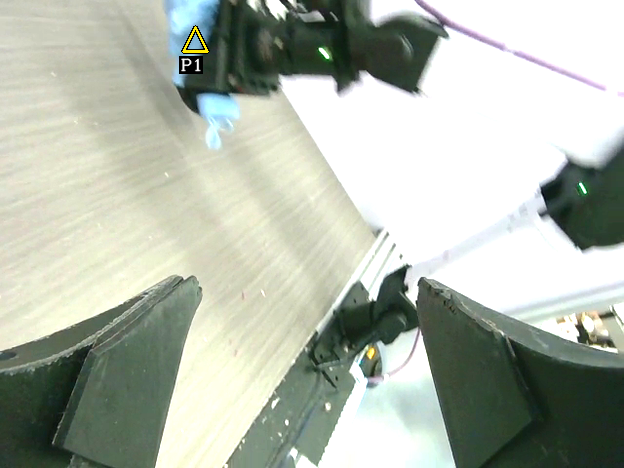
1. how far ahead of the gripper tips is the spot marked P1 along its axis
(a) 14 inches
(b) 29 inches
a
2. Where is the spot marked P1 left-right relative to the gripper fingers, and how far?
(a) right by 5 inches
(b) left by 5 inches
b
